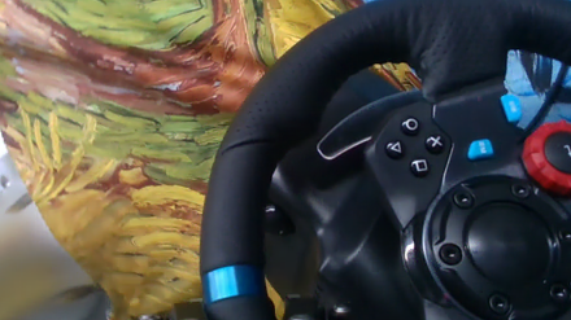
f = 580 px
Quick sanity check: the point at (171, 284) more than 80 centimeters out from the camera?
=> Nope
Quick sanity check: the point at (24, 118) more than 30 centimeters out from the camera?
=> Yep
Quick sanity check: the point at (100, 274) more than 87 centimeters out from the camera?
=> Nope
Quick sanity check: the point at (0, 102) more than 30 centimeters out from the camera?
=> Yep
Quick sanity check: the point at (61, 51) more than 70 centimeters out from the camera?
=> Nope
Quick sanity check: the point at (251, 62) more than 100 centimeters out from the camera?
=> Nope
